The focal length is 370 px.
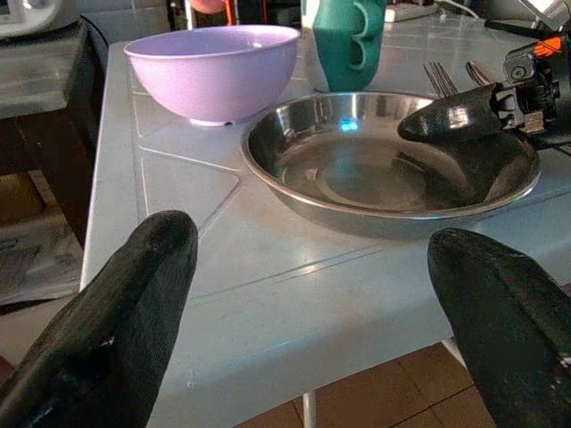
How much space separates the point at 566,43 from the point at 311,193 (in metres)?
0.15

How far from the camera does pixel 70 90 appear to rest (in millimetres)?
436

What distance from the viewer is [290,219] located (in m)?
0.19

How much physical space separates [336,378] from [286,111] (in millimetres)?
180

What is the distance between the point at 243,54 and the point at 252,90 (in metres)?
0.03

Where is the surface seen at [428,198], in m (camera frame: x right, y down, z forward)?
(0.081, -0.010, 0.206)

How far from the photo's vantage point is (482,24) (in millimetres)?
711

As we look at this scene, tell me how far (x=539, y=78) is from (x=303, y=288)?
0.16 meters

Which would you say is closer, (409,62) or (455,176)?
(455,176)

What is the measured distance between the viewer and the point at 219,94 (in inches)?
10.01

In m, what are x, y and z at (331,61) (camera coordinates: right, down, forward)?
(0.038, -0.140, 0.321)

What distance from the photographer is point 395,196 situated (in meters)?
0.21

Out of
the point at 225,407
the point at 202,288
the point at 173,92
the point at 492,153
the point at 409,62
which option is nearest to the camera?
the point at 225,407

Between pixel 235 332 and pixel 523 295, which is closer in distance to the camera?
pixel 523 295

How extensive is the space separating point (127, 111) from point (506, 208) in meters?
0.33

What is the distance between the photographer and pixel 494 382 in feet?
0.23

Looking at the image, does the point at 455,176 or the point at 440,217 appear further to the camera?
the point at 455,176

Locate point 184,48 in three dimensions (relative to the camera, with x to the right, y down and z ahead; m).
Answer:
(-0.098, -0.156, 0.329)

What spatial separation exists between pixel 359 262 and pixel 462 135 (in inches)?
4.45

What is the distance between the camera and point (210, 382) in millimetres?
122

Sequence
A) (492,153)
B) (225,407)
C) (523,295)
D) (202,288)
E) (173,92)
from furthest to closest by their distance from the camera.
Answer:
(173,92) > (492,153) > (202,288) > (225,407) > (523,295)

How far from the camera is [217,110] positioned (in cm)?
26.7

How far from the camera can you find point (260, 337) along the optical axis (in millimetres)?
131
